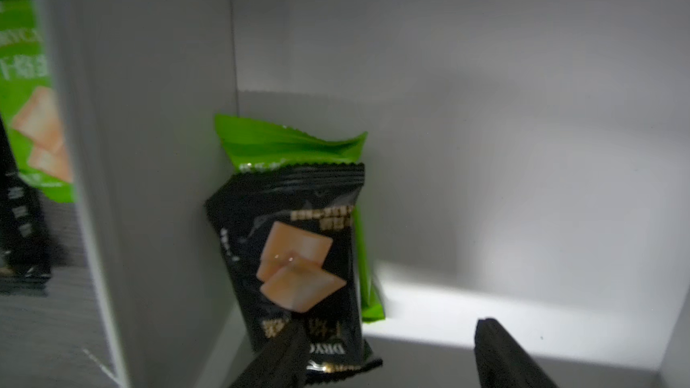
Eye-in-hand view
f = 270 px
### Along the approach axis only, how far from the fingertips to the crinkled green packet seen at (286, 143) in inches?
1.2

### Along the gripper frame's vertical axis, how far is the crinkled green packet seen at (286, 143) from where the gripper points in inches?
2.3 up

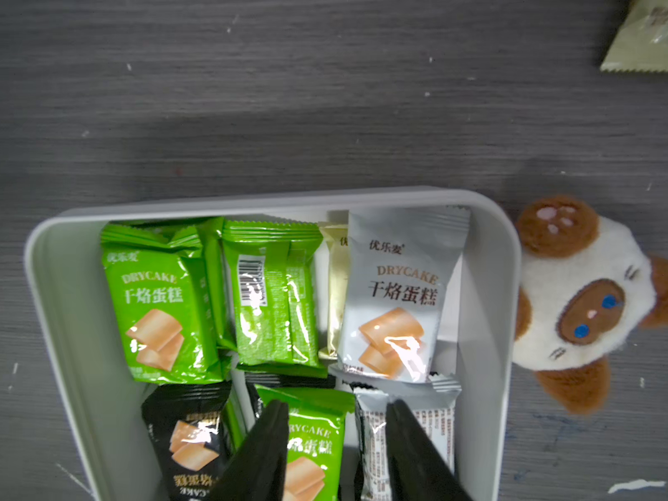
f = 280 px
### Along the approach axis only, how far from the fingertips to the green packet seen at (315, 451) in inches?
1.0

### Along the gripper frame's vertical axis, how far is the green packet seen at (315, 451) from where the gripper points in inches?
2.5 down

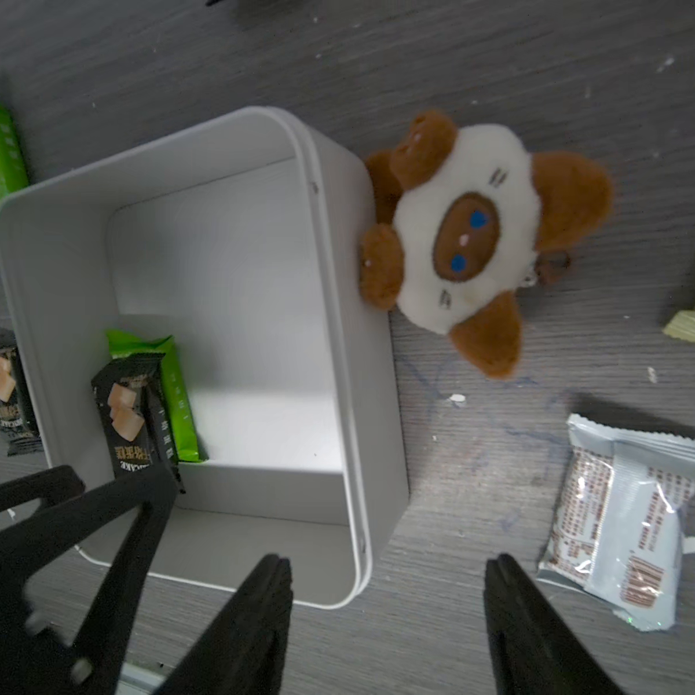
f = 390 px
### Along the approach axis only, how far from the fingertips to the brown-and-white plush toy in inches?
3.2

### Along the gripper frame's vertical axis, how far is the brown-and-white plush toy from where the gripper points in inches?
2.4 up

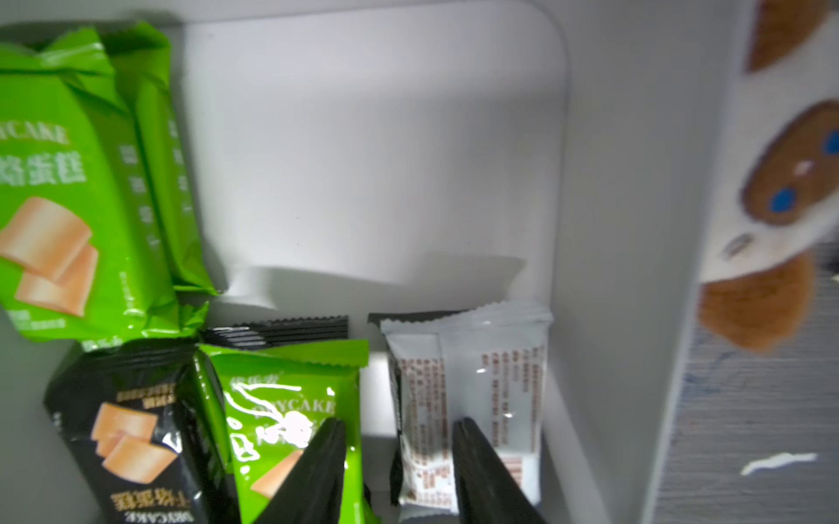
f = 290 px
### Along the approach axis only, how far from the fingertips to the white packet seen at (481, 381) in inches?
0.3

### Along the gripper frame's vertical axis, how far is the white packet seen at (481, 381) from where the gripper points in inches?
0.5 up

